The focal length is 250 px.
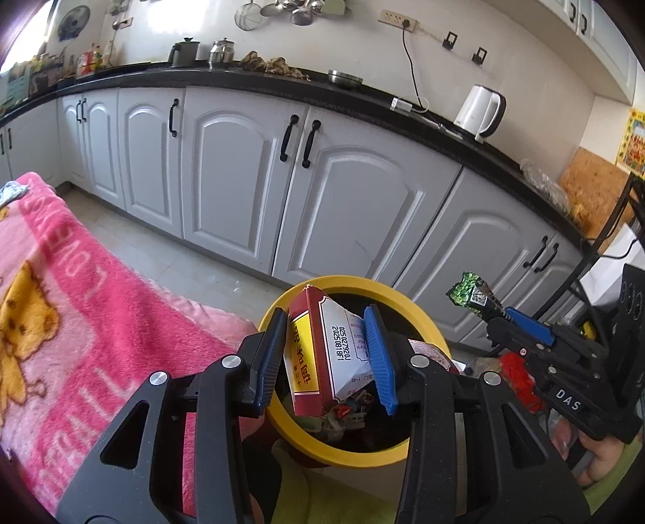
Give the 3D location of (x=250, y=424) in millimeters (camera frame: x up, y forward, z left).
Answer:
(-147, 174, 63)

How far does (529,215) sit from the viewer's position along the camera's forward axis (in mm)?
501

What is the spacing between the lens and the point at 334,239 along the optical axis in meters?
0.719

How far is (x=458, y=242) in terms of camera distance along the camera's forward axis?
24.39 inches

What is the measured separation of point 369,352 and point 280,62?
105.7 centimetres

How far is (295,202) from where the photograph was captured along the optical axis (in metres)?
0.678

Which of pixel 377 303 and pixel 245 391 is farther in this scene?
pixel 377 303

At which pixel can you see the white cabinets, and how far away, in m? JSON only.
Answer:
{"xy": [226, 177], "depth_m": 0.679}

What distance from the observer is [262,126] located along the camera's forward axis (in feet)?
1.842

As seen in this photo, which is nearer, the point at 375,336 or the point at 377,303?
the point at 375,336

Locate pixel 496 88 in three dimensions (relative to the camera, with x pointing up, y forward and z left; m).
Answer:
(0.738, 0.695, -0.766)

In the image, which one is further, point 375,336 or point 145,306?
point 145,306

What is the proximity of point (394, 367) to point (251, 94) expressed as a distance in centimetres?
65.7

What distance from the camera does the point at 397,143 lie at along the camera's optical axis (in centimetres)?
51.3

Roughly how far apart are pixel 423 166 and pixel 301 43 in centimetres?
84.8

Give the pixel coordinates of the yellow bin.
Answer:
[354,452]

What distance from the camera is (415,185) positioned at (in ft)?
1.845

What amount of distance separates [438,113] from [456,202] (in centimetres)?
59.2

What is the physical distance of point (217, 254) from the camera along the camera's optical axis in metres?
0.918
